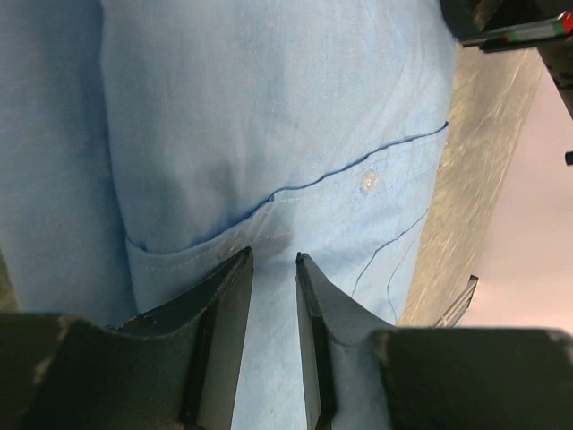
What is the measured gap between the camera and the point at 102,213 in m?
0.101

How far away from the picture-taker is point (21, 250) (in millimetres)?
87

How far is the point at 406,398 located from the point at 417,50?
20.7 cm

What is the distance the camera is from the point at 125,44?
0.086 metres

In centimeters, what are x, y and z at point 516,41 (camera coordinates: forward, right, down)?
(18.9, 12.6, -9.6)

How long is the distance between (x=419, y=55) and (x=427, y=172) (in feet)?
0.335

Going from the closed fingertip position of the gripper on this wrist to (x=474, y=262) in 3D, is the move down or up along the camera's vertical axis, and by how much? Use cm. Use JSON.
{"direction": "down", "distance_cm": 6.5}

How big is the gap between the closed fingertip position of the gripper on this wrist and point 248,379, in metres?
0.074

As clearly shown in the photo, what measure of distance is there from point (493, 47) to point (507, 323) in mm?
641

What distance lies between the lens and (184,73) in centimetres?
9.9

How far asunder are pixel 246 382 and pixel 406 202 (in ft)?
0.544

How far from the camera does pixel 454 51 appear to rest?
237 millimetres

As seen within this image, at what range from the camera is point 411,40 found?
0.609ft

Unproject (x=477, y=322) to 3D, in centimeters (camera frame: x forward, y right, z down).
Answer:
(71.4, 39.6, 21.5)

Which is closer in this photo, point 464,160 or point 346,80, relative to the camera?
point 346,80

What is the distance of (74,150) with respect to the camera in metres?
0.090

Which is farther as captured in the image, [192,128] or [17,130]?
[192,128]

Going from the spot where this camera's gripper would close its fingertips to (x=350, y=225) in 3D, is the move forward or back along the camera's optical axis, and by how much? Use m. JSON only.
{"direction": "forward", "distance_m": 0.054}

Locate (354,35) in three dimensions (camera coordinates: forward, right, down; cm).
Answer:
(15.0, 3.0, -7.9)

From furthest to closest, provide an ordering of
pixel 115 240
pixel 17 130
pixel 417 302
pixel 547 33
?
pixel 417 302 > pixel 547 33 > pixel 115 240 > pixel 17 130

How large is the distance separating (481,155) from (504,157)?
0.435 feet

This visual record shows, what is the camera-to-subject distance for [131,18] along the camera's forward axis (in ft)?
0.273

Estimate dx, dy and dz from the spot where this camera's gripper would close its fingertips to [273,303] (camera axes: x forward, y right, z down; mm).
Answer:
(25, 0, 25)

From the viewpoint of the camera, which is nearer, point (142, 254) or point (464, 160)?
point (142, 254)

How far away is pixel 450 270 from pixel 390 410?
20.36 inches

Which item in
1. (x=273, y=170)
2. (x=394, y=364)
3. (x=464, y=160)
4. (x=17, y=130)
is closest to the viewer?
(x=394, y=364)

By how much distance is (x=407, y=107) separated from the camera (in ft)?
0.688
